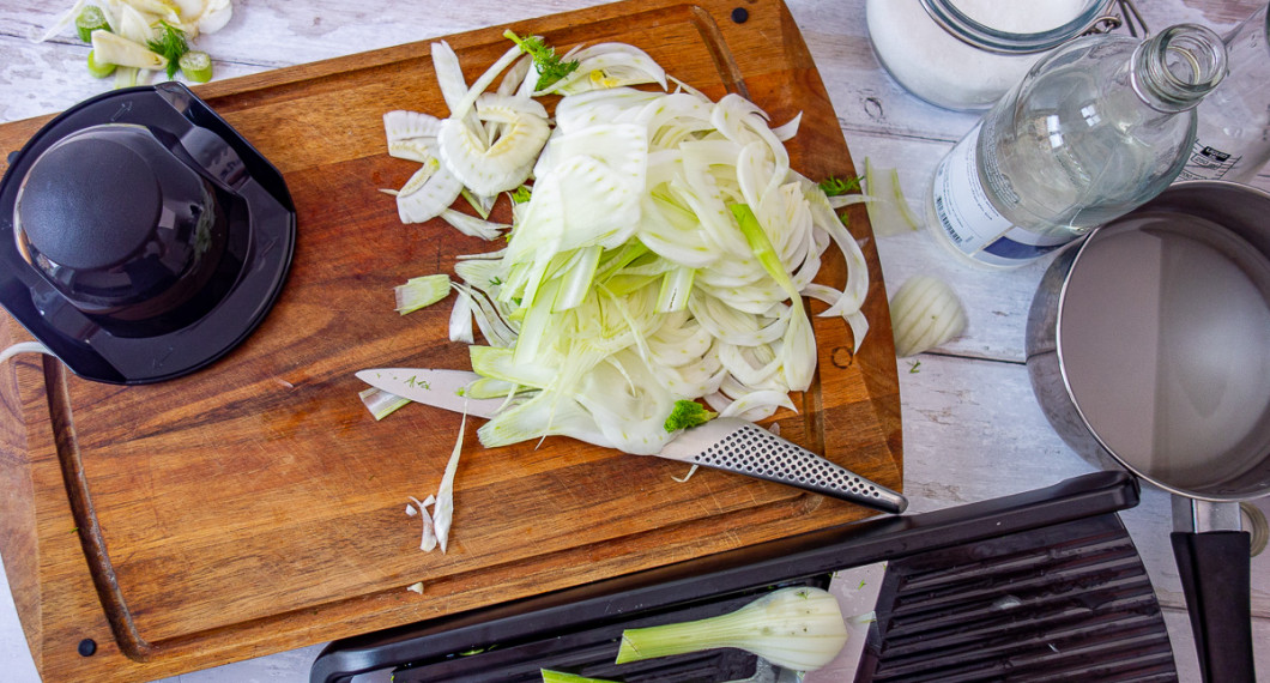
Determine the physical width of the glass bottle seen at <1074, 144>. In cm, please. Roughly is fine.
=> About 8 centimeters.
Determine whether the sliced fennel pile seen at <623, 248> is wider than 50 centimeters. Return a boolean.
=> False
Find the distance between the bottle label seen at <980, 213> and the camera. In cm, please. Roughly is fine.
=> About 48 centimeters.
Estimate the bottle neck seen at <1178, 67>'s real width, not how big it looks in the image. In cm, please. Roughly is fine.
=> About 3 centimeters.
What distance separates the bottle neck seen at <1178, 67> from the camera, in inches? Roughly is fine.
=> About 15 inches.
